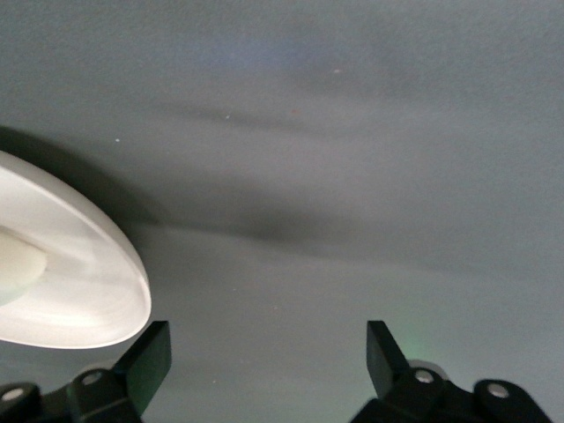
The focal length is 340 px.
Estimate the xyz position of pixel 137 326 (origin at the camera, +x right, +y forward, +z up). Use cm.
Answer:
(-10.2, 23.5, -7.9)

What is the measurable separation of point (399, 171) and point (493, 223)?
0.067 meters

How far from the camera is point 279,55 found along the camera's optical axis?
0.133 metres

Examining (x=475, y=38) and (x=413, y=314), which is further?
(x=413, y=314)

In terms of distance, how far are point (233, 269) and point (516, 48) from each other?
0.187m

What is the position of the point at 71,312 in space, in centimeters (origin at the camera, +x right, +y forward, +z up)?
(-16.4, 26.0, -7.7)

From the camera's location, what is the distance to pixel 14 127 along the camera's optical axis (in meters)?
0.162

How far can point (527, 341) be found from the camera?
0.270 meters

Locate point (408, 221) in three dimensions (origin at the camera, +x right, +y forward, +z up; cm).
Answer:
(6.9, 19.0, -0.5)

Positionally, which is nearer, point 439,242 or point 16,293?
point 439,242

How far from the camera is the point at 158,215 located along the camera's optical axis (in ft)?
0.647

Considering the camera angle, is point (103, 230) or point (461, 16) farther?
point (103, 230)

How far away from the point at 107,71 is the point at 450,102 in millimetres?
144

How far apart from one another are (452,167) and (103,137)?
169 millimetres

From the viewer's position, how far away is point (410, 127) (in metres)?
0.151

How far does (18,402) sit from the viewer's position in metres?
0.094

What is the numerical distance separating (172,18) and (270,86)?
0.144 feet

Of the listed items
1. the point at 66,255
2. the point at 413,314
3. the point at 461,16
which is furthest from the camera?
the point at 413,314

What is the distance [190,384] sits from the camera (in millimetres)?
368

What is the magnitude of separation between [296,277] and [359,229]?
5.9 cm

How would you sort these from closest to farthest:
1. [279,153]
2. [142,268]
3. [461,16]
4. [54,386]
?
[461,16] → [279,153] → [142,268] → [54,386]

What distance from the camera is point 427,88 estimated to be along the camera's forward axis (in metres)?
0.139

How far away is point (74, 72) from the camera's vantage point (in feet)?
0.466
